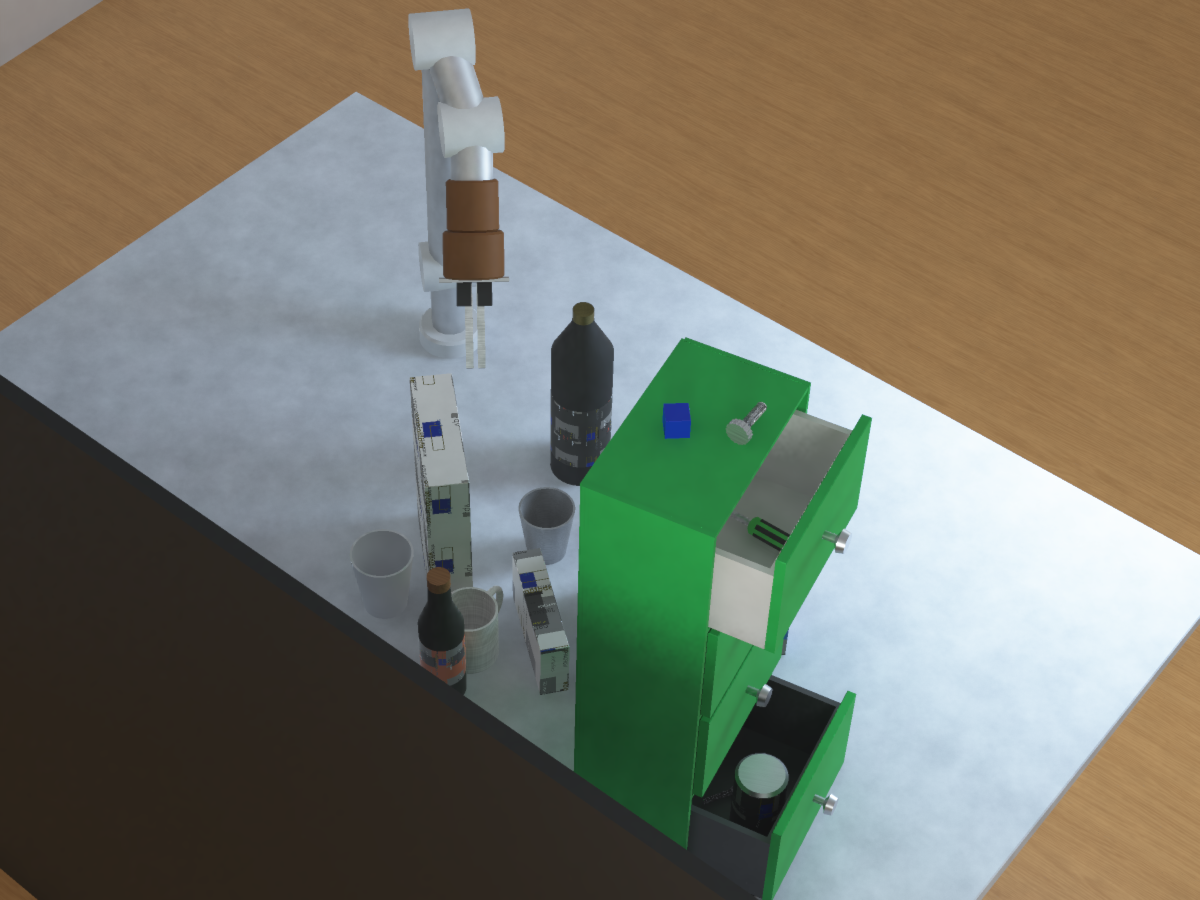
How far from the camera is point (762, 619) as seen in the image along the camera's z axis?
225.1 cm

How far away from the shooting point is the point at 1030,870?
3647 mm

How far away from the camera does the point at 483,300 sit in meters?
2.902

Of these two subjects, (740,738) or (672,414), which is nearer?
(672,414)

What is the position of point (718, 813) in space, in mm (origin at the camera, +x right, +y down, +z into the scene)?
(151, 463, 2703)

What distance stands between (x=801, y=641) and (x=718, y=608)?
2.157ft

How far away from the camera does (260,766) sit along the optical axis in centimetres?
255.6

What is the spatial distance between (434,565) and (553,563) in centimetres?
22.9

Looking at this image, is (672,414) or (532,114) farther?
(532,114)

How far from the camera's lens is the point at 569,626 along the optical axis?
9.568 feet

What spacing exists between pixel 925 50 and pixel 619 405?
2372mm

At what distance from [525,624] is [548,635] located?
88mm

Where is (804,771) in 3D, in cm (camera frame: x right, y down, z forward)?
(25.1, 39.5, 260.6)

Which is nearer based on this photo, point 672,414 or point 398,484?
point 672,414

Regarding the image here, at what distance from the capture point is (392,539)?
2898mm

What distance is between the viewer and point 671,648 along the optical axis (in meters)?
2.342

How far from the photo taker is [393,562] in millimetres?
2925

